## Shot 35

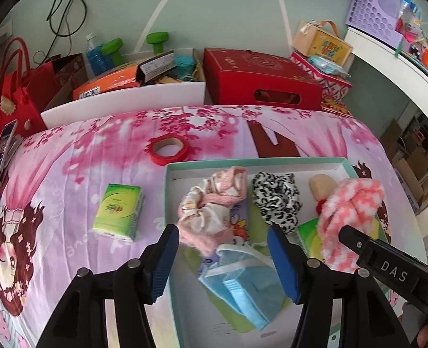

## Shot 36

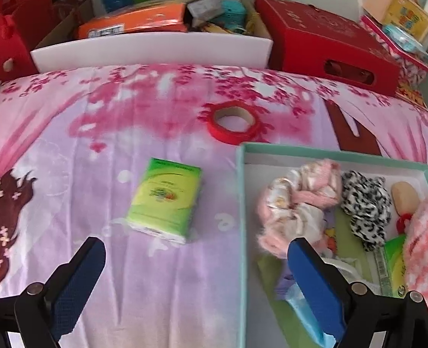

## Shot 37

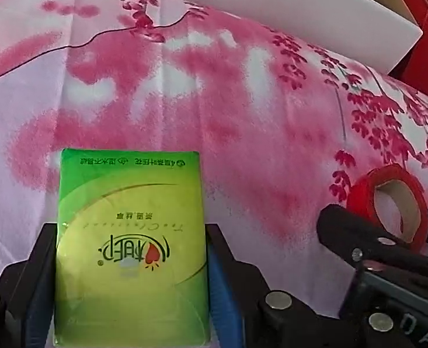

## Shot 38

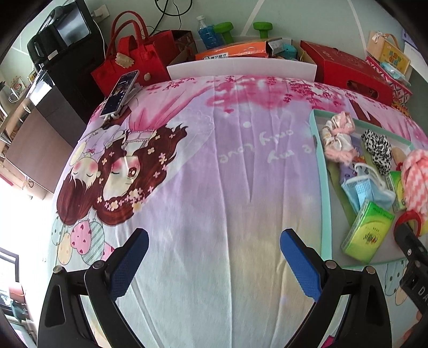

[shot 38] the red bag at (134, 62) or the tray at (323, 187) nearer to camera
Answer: tray
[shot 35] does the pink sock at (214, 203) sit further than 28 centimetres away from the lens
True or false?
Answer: False.
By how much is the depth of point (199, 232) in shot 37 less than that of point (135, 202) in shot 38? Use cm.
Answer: 10.8
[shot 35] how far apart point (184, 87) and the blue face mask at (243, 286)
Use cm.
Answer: 34.8
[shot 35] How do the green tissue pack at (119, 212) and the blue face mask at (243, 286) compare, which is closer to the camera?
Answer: blue face mask
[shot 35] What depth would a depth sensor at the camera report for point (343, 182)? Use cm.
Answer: 17.1
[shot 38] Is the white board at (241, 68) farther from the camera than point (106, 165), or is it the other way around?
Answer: white board at (241, 68)
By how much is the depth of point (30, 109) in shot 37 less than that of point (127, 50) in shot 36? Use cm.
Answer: 17.1
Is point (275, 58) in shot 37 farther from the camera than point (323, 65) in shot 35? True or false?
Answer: False.
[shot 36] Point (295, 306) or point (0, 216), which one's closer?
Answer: point (295, 306)
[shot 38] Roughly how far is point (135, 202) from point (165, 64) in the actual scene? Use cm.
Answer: 39.6
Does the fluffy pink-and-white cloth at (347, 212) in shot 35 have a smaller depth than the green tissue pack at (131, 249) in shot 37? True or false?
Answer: False.
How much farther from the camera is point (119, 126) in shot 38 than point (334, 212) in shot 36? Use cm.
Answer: 10.8
